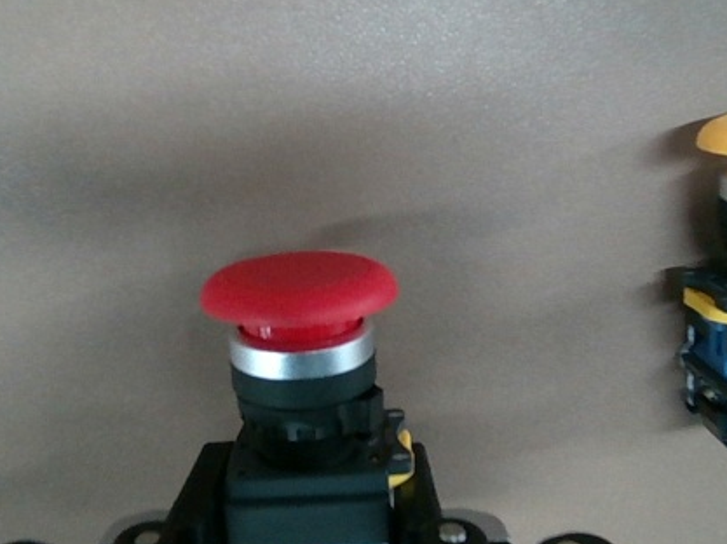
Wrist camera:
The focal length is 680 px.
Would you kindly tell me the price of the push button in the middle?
I can't tell from the photo.
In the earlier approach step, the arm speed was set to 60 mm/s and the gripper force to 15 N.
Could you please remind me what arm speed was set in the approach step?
60 mm/s.
Give the depth of the surface at 558,386 relative to the camera.
about 7.0 inches
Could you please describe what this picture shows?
A red mushroom-shaped push button with a silver collar and a black base stands on a greyish surface, with part of a similar device with a yellow-orange top at the right edge.
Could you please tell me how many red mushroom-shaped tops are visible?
Just one.
